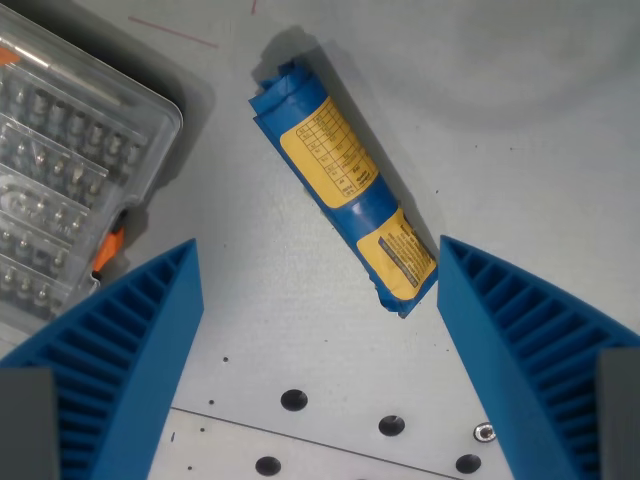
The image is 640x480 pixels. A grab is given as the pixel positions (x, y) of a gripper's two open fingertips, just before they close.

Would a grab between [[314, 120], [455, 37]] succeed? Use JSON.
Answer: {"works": false, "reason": "finger_hits_object"}

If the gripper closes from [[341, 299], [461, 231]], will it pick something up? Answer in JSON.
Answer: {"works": false, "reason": "off_balance"}

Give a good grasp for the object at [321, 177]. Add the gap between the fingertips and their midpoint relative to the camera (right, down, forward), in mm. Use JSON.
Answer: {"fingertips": [[306, 218], [398, 160]], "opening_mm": 61, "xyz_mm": [16, -31, 335]}

